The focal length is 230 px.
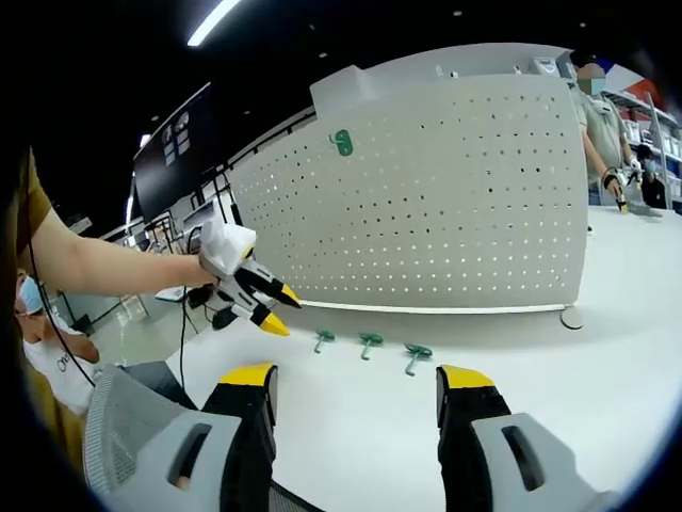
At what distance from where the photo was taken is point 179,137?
0.536 metres

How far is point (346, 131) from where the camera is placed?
315 millimetres

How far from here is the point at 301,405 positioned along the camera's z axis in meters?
0.260

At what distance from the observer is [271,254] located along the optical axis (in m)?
0.525

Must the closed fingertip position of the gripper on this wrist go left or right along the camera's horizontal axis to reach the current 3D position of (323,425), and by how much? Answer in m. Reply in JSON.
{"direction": "left", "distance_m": 0.049}

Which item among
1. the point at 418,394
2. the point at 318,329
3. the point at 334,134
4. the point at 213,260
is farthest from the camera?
the point at 318,329

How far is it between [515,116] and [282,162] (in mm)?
406

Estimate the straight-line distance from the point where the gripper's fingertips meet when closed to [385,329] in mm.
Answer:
266

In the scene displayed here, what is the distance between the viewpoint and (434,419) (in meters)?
0.195

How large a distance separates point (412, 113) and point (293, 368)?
43.3cm

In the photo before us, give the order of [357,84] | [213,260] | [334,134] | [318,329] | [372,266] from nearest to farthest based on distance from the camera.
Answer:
[213,260], [334,134], [372,266], [318,329], [357,84]

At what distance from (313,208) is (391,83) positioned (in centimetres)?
284.1

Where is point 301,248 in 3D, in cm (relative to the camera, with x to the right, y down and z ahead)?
(-11.2, -3.0, 46.7)

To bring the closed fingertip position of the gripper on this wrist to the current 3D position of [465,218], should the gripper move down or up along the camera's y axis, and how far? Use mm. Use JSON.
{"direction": "up", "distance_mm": 119}

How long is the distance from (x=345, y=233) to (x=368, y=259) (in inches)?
2.44

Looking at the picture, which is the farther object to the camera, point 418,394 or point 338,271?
point 338,271

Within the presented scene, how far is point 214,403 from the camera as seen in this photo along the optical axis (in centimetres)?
6.1

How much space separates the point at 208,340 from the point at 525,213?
28.06 inches

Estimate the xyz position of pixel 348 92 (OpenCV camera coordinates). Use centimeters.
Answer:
(-6.5, -218.1, 229.1)

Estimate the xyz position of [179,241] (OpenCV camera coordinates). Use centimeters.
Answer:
(-363.9, -43.5, 365.7)

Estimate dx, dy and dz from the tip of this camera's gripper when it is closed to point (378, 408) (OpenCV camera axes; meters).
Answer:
(0.019, 0.123, 0.107)

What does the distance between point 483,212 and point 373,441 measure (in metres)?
0.324

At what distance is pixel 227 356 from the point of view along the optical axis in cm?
39.6

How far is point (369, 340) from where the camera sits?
0.353 meters

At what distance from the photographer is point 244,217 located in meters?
0.519

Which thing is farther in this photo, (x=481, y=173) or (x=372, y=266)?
(x=372, y=266)

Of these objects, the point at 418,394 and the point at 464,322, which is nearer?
the point at 418,394
